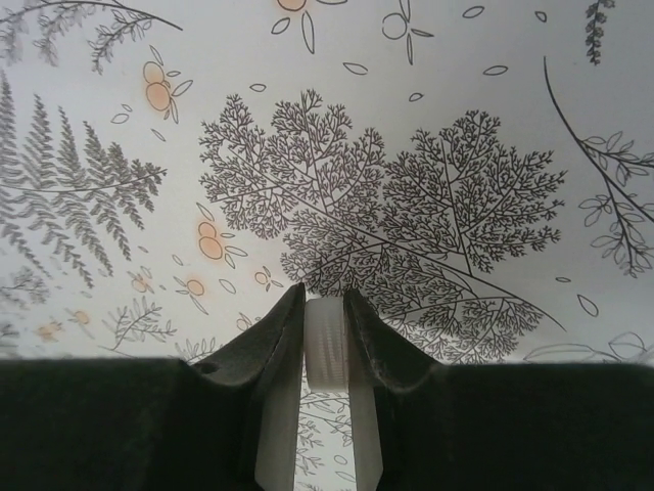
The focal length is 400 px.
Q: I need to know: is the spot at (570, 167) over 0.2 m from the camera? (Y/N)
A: N
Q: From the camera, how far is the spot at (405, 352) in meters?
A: 0.085 m
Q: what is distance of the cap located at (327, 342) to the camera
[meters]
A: 0.138 m
